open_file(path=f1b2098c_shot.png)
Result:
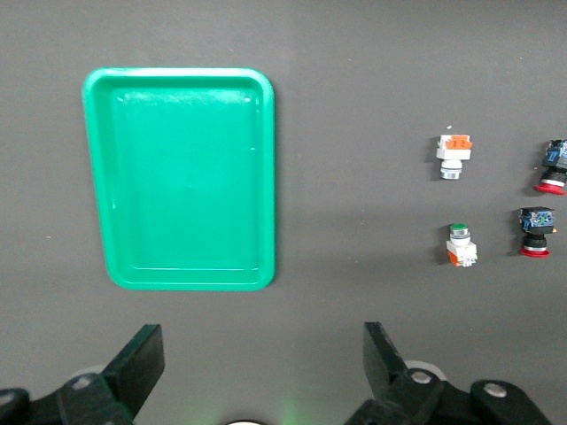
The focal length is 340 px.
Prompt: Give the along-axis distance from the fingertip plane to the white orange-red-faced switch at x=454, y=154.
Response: 34.0 centimetres.

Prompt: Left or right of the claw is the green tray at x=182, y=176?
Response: Left.

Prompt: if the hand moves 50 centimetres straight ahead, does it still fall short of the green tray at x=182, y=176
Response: No.

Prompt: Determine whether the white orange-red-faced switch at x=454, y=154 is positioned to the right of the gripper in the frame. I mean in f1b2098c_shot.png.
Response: Yes.

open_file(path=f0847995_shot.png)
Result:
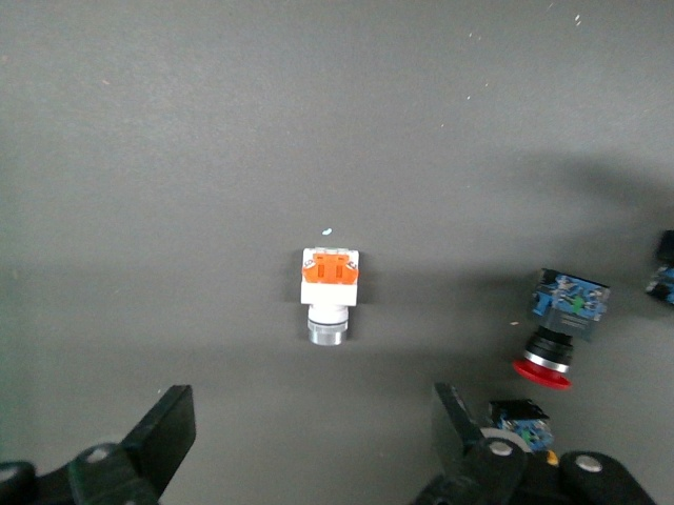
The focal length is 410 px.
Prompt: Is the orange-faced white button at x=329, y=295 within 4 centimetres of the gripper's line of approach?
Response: Yes.

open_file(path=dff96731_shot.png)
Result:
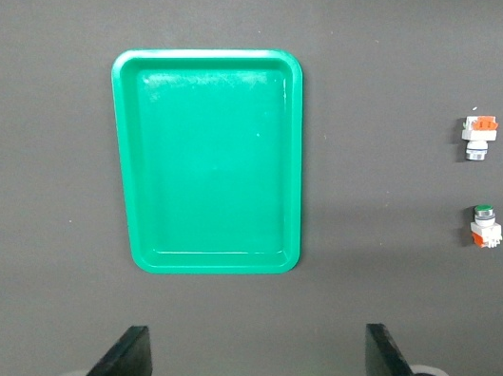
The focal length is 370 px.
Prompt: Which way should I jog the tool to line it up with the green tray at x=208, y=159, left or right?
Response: Left.

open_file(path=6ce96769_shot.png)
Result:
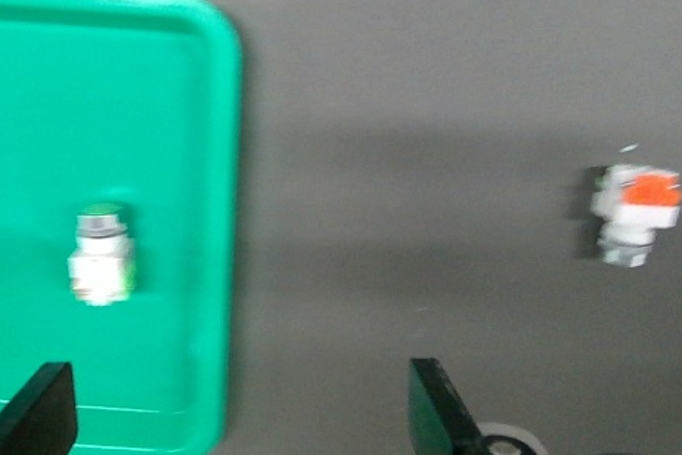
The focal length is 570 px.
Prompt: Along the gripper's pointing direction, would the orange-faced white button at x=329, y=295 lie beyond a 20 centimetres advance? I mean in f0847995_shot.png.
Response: No.

